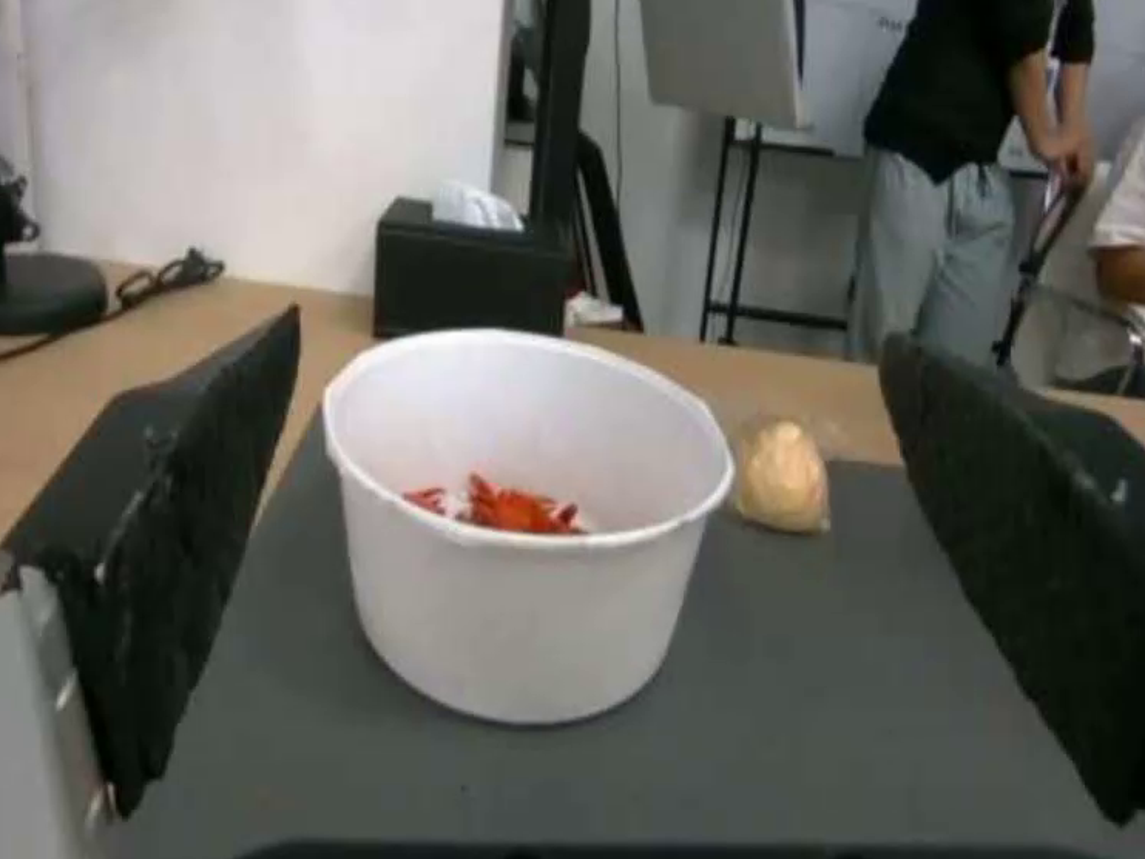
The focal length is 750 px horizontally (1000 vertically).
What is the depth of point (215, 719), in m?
0.35
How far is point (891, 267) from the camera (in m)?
2.15
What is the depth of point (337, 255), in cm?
88.5
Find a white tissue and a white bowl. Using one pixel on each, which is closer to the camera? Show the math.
White tissue: pixel (465, 204), depth ≈ 80.8 cm
White bowl: pixel (516, 628), depth ≈ 34.5 cm
Compare the depths: 34.5 < 80.8
Closer: white bowl
